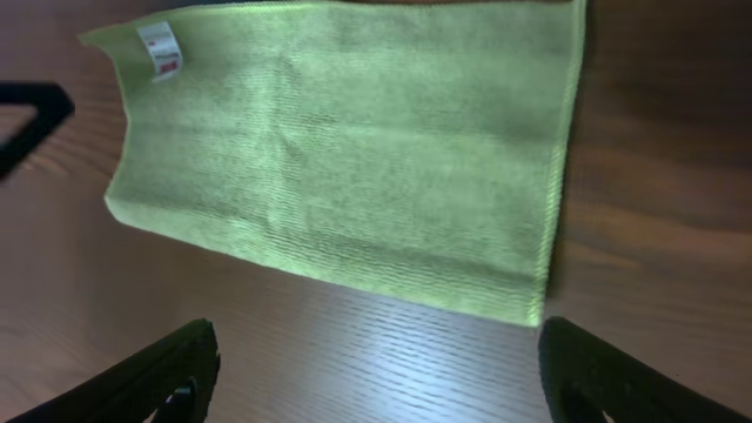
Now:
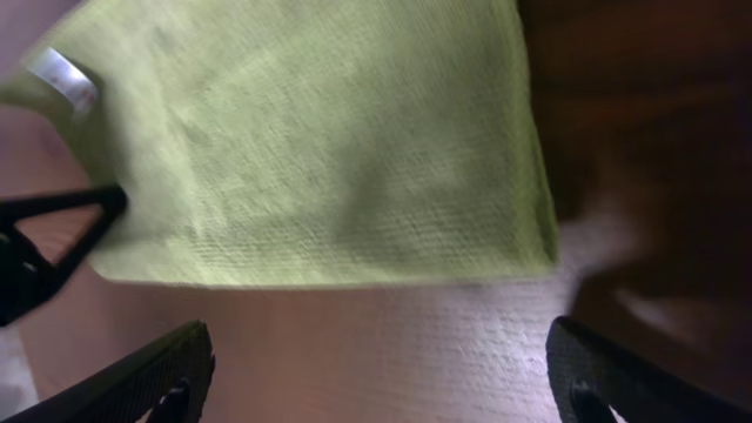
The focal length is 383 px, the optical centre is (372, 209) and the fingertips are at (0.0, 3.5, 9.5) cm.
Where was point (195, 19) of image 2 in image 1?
[331, 78]
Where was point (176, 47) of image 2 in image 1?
[304, 87]
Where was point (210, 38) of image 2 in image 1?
[339, 97]
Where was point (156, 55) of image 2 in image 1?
[281, 82]
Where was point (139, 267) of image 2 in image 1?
[180, 228]
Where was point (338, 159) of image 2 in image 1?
[423, 223]
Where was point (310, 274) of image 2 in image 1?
[380, 288]
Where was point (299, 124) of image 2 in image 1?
[397, 188]
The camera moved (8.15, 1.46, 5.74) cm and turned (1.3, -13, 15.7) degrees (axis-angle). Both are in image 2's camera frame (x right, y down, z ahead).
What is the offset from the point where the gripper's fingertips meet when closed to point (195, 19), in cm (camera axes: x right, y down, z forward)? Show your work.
Match in image 1: (331, 78)
Lens distortion: small
Corrected for the turn = (331, 78) rotated by (-1.3, 13, -15.7) degrees = (385, 93)
Shift in x = 385 - 195 = 190 px
Pixels from centre = 385 - 372 = 13 px
Depth = (focal length · move right - pixels from centre · move ahead) / shift = (383 · 8.15 - 13 · 5.74) / 190 = (3121.45 - 74.62) / 190 = 3046.83 / 190 = 16.0 cm
Right of the camera = (x - centre x) · depth / focal length = (195 - 372) · 16.0 / 383 = -7.4 cm
Down from the camera = (y - centre y) · depth / focal length = (19 - 209) · 16.0 / 383 = -7.9 cm
From the fingertips = (right, down, depth) - fingertips = (-7.4, -7.9, 16.0) - (0.0, 3.5, 9.5) = (-7.4, -11.4, 6.5) cm
If I closed now, would that point be between the fingertips? no
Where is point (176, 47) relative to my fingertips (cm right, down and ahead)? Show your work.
Match in image 1: (304, 87)
Lens distortion: small
Corrected for the turn = (304, 87) rotated by (-1.3, 13, -15.7) degrees = (362, 110)
Shift in x = 362 - 176 = 186 px
Pixels from centre = 362 - 372 = -10 px
Depth = (focal length · move right - pixels from centre · move ahead) / shift = (383 · 8.15 - (-10) · 5.74) / 186 = (3121.45 - (-57.4)) / 186 = 3178.85 / 186 = 17.1 cm
Right of the camera = (x - centre x) · depth / focal length = (176 - 372) · 17.1 / 383 = -8.8 cm
Down from the camera = (y - centre y) · depth / focal length = (47 - 209) · 17.1 / 383 = -7.2 cm
From the fingertips = (right, down, depth) - fingertips = (-8.8, -7.2, 17.1) - (0.0, 3.5, 9.5) = (-8.8, -10.7, 7.6) cm
If I closed now, would that point be between the fingertips? no
